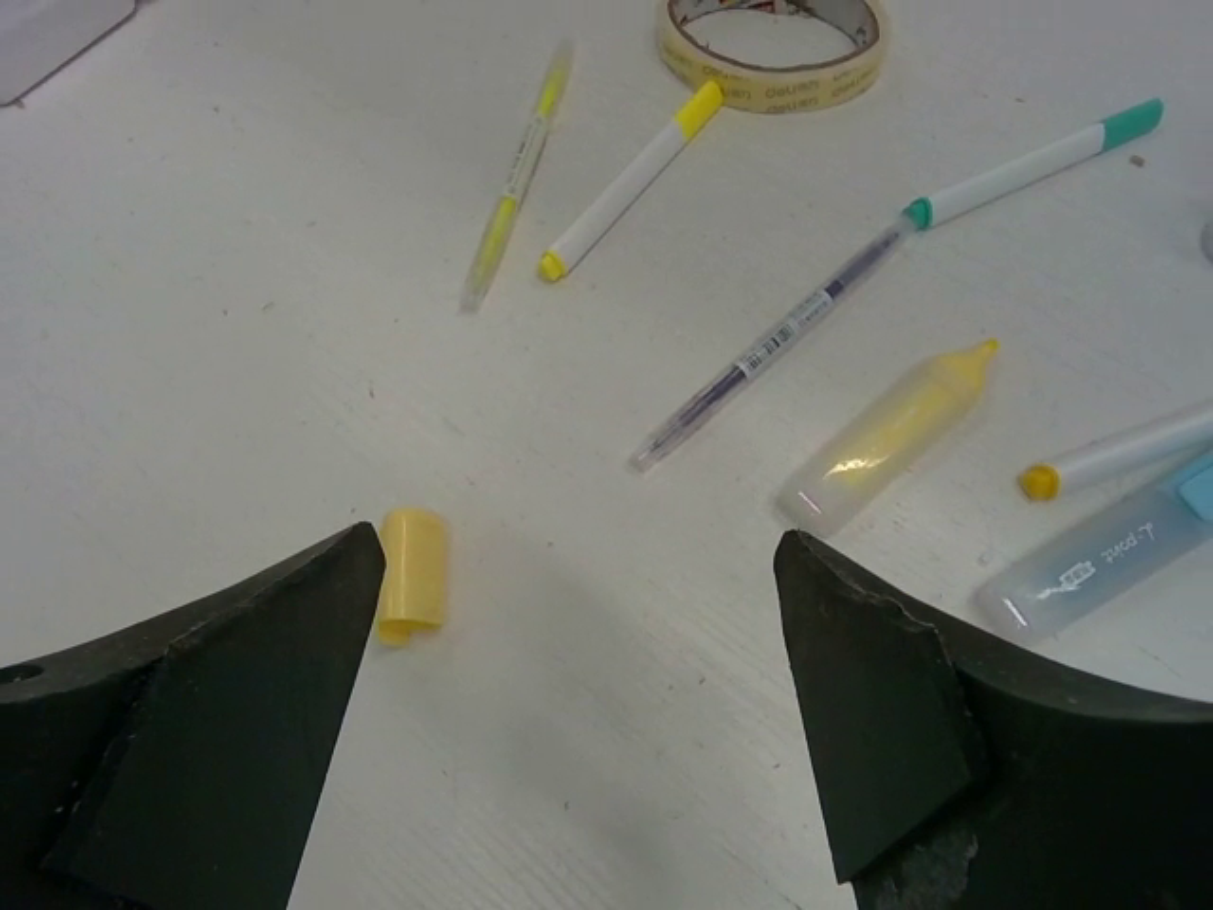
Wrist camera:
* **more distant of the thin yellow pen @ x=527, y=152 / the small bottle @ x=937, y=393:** the thin yellow pen
